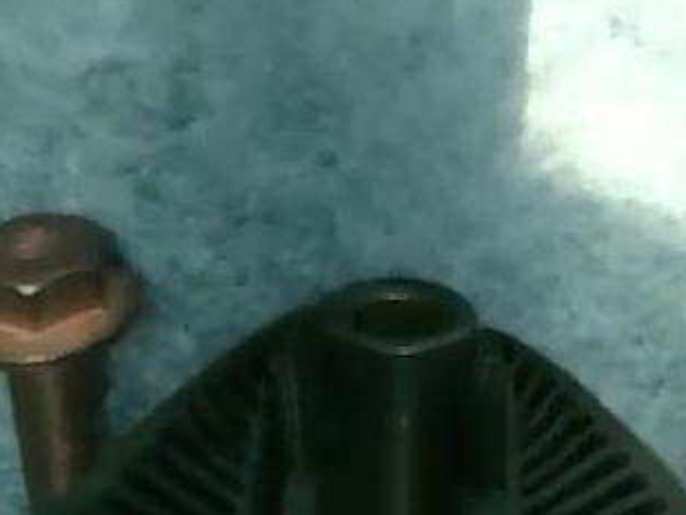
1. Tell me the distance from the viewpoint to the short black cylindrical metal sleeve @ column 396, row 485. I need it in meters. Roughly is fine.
Roughly 0.11 meters.
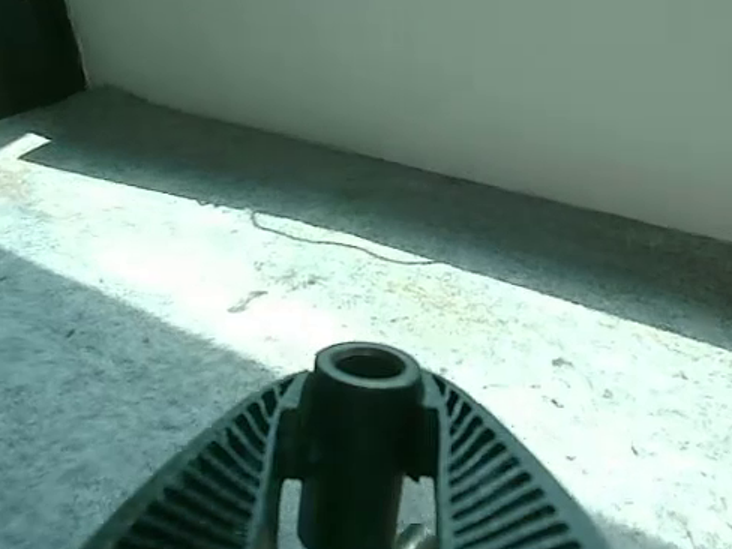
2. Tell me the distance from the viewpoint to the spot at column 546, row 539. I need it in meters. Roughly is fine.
Roughly 0.09 meters.
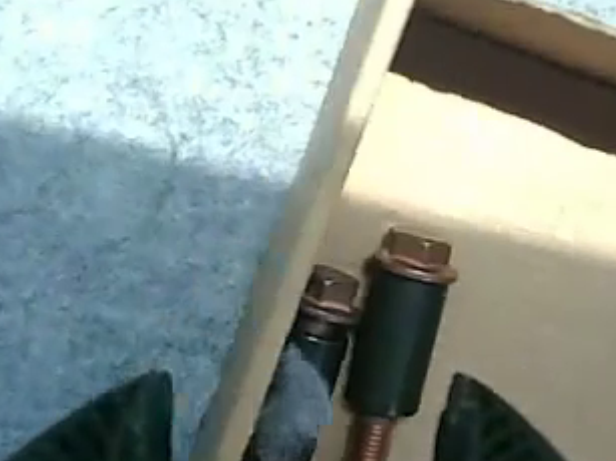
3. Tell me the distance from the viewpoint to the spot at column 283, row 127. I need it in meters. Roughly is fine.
Roughly 0.22 meters.
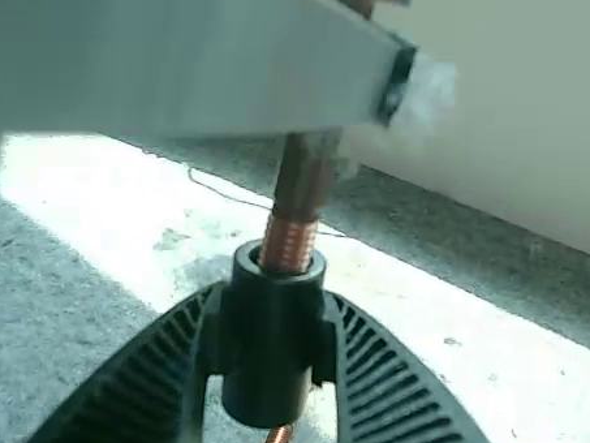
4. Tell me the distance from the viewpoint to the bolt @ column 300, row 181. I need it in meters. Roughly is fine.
Roughly 0.11 meters.
